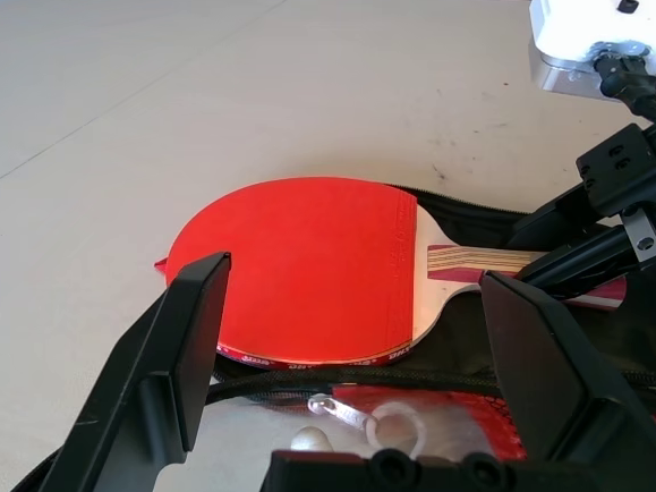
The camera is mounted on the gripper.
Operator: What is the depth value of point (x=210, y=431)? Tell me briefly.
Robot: Point (x=210, y=431) is at a depth of 20.9 cm.
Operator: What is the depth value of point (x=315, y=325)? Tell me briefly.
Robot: Point (x=315, y=325) is at a depth of 22.3 cm.
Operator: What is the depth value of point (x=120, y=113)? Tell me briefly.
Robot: Point (x=120, y=113) is at a depth of 43.4 cm.
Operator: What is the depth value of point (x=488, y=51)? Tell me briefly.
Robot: Point (x=488, y=51) is at a depth of 47.2 cm.
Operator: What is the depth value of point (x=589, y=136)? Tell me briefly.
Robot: Point (x=589, y=136) is at a depth of 35.0 cm.
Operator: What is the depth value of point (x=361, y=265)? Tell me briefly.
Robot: Point (x=361, y=265) is at a depth of 24.8 cm.
